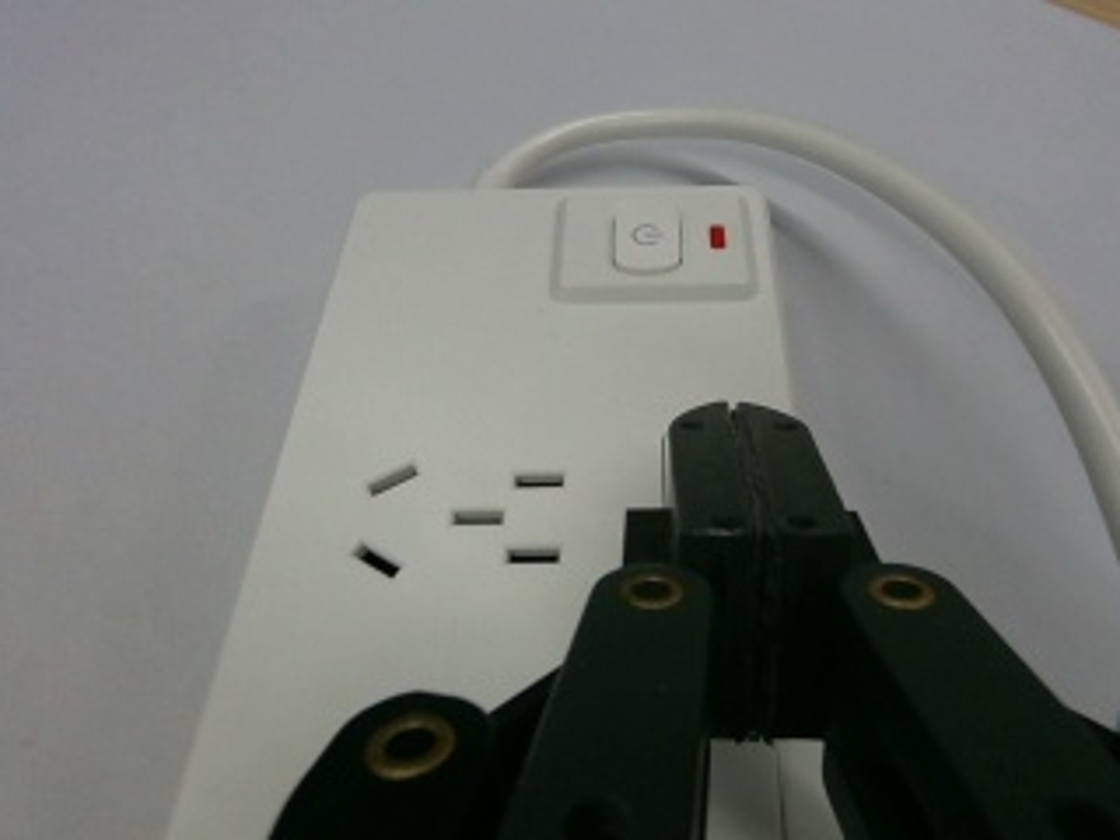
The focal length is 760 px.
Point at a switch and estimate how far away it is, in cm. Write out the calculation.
Pixel: (645, 222)
Edges: (614, 238), (680, 238)
Apparent size = 680 − 614 = 66 px
Actual size ≈ 1.3 cm
Depth = focal length × actual size ÷ apparent size = 760 × 1.3 ÷ 66 = 15.0 cm
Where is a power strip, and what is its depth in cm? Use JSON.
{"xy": [547, 316], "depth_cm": 13.8}
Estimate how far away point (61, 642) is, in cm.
13.0
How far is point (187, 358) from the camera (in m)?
0.164
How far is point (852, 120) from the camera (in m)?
0.212
